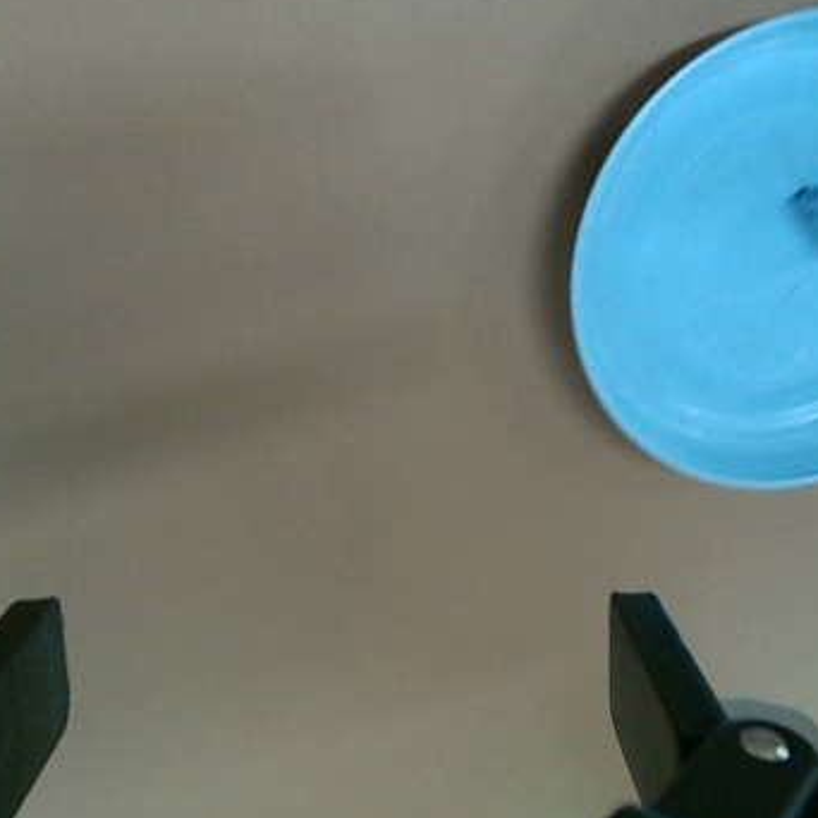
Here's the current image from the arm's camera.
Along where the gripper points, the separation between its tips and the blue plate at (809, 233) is 22.2 centimeters.
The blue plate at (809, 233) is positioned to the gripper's right.
